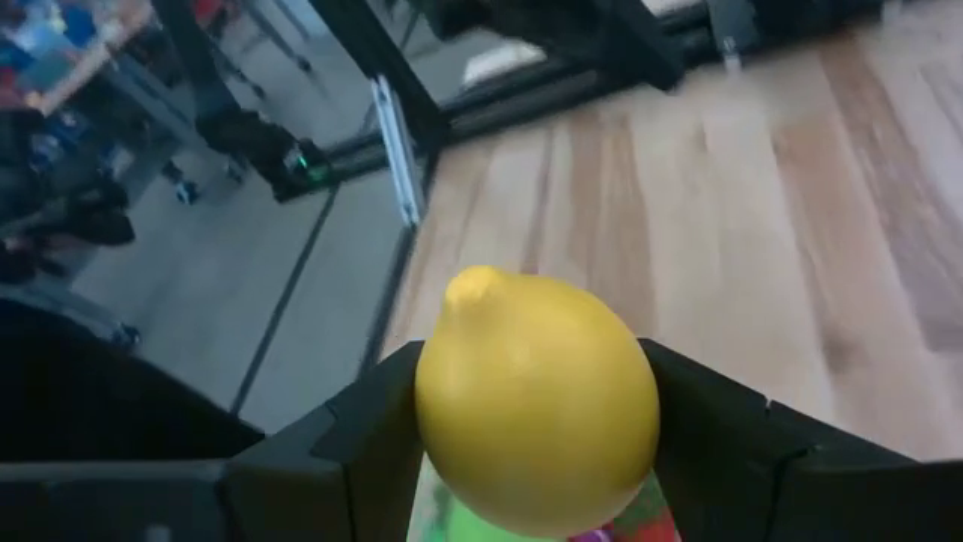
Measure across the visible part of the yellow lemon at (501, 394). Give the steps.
Actual size: about 4.3 cm
Edge pixels: (419, 367), (654, 446)
Apparent size = sqrt((654 - 419)^2 + (446 - 367)^2) = 248 px
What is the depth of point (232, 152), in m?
0.622
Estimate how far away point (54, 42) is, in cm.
253.2
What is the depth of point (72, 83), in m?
2.457
